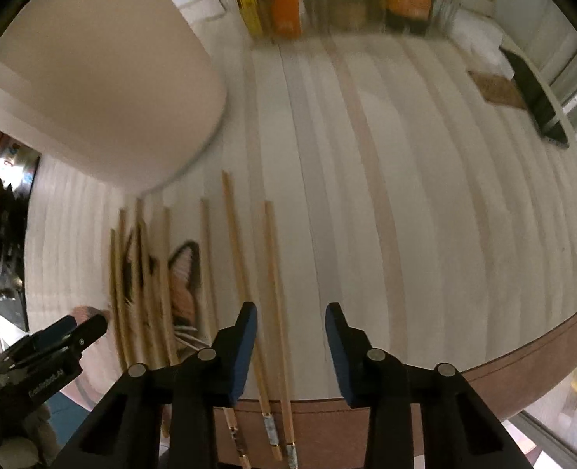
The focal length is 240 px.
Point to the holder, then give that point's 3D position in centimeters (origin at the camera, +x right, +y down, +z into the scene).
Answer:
(117, 81), at (-9.5, -8.8, 8.8)

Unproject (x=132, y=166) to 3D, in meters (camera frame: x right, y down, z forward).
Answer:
(-0.116, -0.052, 0.148)

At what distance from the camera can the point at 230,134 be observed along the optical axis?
183 mm

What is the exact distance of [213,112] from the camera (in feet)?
0.57

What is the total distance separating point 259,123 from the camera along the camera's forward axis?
0.18 metres

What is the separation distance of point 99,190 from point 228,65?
0.634 ft

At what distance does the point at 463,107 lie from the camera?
5.95 inches

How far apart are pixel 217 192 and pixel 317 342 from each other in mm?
132

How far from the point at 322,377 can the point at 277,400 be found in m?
0.04

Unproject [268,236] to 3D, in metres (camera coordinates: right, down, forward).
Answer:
(-0.014, 0.002, 0.167)

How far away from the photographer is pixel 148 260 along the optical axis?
0.603 ft

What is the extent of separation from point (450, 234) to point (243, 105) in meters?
0.19

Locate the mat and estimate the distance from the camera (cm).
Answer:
(409, 177), 15.5 cm

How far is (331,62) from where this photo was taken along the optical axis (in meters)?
0.18

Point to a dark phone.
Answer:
(532, 96)

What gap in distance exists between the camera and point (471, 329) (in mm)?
132

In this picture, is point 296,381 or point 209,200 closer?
point 296,381

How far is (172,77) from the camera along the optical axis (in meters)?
0.12

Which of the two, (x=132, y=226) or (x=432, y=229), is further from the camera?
(x=132, y=226)

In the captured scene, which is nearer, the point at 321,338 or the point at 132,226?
the point at 321,338
